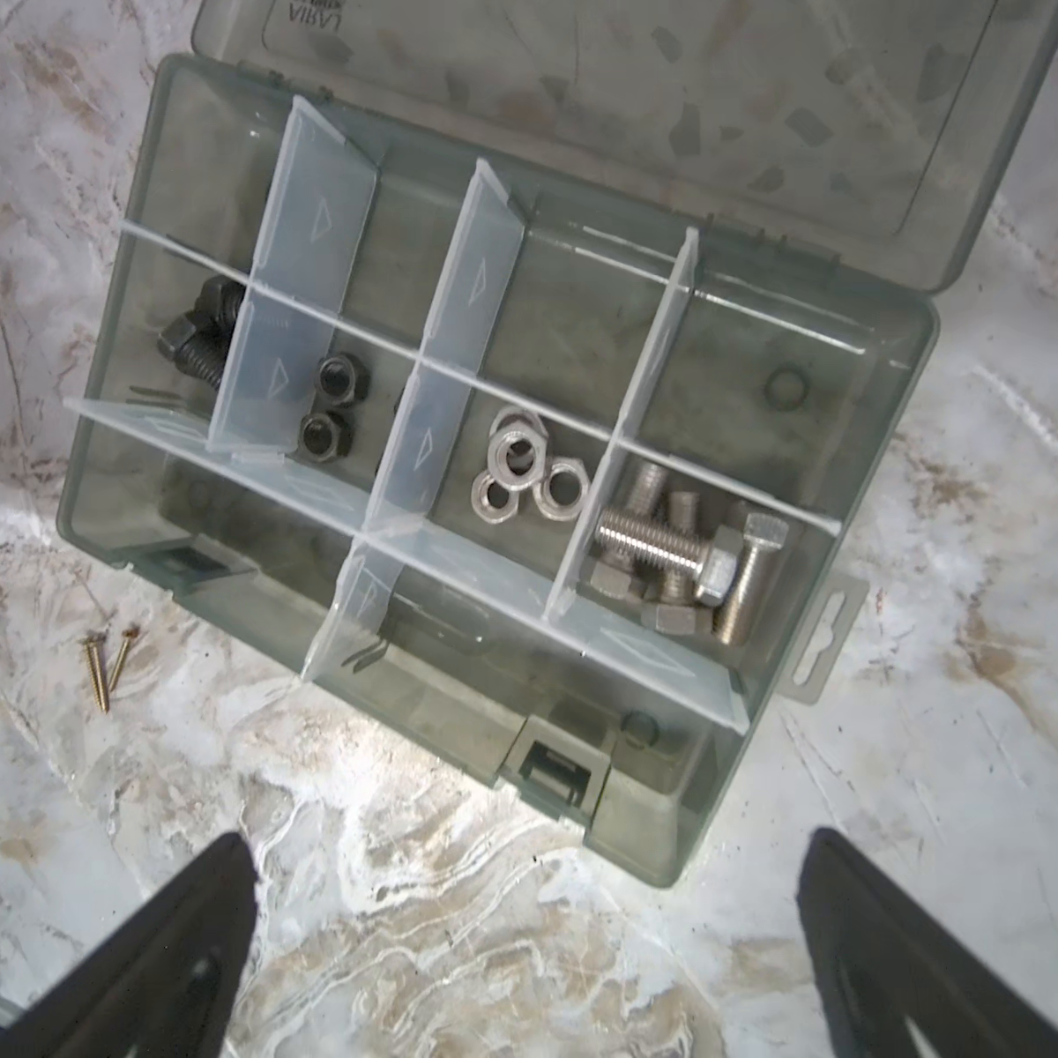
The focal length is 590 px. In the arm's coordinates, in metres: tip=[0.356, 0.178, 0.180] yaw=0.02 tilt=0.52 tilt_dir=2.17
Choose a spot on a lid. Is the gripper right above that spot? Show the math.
Lid: at (826, 122)
Spot straight below the gripper: (619, 676)
Gap right in the image ≈ 0.068 m
Gap up in the image ≈ 0.183 m
Image right, in the arm's axes = (cos(yaw), sin(yaw)) = (cos(0.02), sin(0.02)) = (1.000, 0.020)
Image up, in the arm's axes = (-sin(yaw), cos(yaw)) = (-0.020, 1.000)
Move = gap right × image right + gap up × image up = 0.068 × (1.000, 0.020) + 0.183 × (-0.020, 1.000) = (0.064, 0.184) m
New position = tip + move = (0.356, 0.178) + (0.064, 0.184) = (0.420, 0.362) m
Length of the move = √(0.064² + 0.184²) = 0.195 m
Lined up (within 0.02 m)? 0.195 ≥ 0.02, so no
